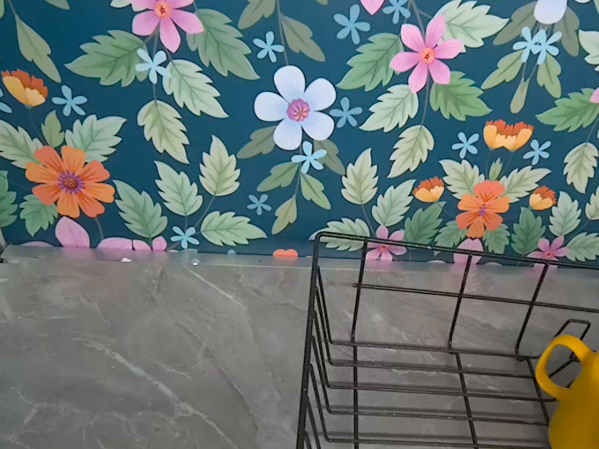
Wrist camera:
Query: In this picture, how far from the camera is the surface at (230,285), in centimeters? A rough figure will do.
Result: 58 centimeters
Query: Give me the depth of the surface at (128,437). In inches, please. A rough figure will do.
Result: 17 inches
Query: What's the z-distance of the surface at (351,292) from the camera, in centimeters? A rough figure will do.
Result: 58 centimeters
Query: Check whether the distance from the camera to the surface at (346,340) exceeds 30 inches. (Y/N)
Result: N
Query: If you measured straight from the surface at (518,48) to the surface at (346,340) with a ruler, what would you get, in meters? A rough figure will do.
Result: 0.35 meters
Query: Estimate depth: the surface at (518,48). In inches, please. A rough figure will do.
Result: 19 inches
